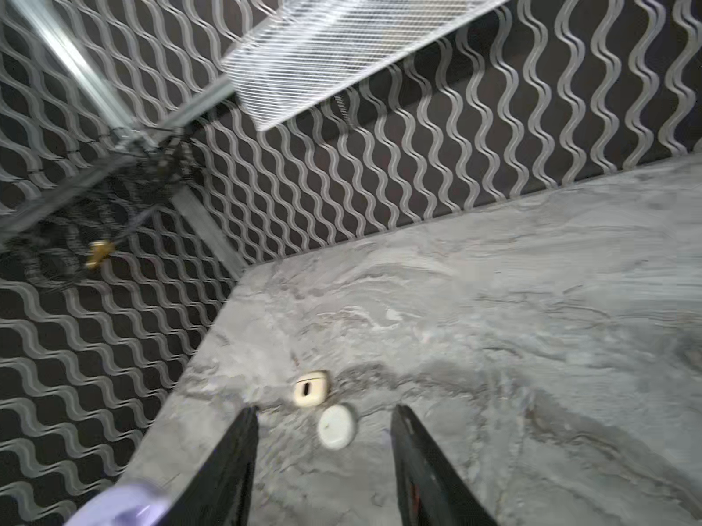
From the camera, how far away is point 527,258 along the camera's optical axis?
18.27 inches

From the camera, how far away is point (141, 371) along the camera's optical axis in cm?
59.8

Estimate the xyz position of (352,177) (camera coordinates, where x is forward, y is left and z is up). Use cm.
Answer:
(64.7, -0.1, 17.7)

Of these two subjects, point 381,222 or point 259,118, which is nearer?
point 259,118

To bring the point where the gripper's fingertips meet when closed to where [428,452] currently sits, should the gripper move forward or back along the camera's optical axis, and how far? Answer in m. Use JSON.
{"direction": "back", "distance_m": 0.020}

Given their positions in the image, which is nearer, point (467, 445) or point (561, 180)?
point (467, 445)

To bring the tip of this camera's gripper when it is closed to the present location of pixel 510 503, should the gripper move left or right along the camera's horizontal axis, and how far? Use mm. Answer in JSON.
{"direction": "right", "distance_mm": 152}

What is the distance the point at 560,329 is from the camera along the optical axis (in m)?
0.373

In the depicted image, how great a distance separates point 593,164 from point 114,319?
943 millimetres

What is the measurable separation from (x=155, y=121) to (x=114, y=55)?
133 mm

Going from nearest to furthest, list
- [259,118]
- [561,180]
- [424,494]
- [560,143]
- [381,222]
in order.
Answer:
[424,494]
[259,118]
[560,143]
[561,180]
[381,222]

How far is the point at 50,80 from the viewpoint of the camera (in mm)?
526

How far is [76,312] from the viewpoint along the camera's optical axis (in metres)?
0.508

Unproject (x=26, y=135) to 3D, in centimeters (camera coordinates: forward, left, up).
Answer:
(48.0, 59.6, 22.0)

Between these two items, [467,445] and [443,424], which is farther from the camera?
[443,424]

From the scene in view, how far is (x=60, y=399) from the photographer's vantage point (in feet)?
1.541

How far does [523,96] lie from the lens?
0.502 metres

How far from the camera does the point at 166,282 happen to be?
679mm

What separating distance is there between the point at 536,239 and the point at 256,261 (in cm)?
69.8

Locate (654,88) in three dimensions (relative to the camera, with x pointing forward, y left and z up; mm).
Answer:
(468, -441, 240)

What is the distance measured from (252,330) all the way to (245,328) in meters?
0.025

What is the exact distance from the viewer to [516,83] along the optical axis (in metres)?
0.492

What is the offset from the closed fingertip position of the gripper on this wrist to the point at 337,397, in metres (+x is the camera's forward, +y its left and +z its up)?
(0.331, 0.012, -0.133)

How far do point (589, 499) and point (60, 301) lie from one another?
768mm

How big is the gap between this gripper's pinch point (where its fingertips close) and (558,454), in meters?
0.306

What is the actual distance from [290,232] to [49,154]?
0.507m

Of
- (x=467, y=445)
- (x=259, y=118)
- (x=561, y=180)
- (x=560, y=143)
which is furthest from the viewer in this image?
(x=561, y=180)
